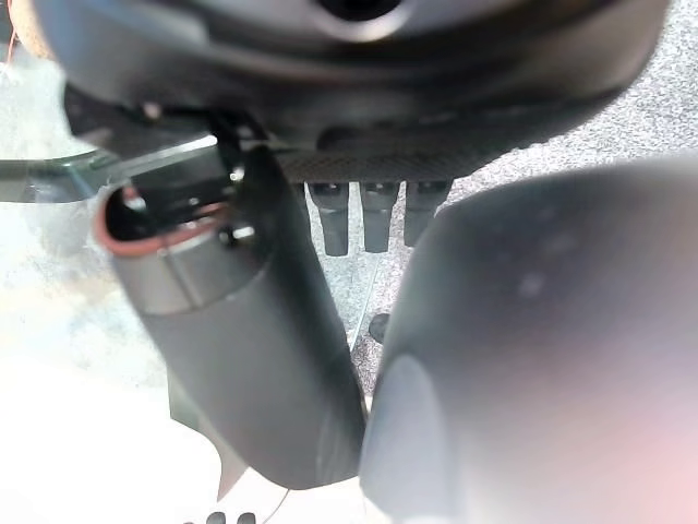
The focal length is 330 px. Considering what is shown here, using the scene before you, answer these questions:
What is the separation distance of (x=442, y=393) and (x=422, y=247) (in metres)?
0.04

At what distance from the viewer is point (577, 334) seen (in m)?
0.06

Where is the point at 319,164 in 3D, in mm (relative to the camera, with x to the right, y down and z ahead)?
(-6, -23, 70)

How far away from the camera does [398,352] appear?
88 mm

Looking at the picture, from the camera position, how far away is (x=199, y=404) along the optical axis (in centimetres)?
7.8

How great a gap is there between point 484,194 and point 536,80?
51 millimetres

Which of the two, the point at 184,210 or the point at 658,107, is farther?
the point at 658,107

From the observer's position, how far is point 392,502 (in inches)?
3.15

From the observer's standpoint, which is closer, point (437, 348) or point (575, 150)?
point (437, 348)

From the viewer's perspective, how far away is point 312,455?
0.09 m

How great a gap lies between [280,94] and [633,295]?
0.234 feet

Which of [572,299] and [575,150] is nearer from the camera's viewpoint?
[572,299]

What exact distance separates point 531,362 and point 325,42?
2.47 inches

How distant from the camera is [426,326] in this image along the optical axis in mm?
83

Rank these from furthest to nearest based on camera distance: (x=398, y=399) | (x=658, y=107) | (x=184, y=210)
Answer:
(x=658, y=107), (x=398, y=399), (x=184, y=210)

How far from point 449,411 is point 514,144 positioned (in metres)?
0.05

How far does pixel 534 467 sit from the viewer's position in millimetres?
56

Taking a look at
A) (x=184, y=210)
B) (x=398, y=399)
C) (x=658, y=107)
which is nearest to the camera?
(x=184, y=210)

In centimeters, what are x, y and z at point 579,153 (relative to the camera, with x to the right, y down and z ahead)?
(40.3, -20.8, 57.4)

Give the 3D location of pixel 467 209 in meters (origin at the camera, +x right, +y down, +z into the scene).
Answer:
(0.035, -0.019, 0.096)

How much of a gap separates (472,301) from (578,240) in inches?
1.03

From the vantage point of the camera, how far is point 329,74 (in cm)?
4.6

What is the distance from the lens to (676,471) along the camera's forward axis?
4.7 centimetres
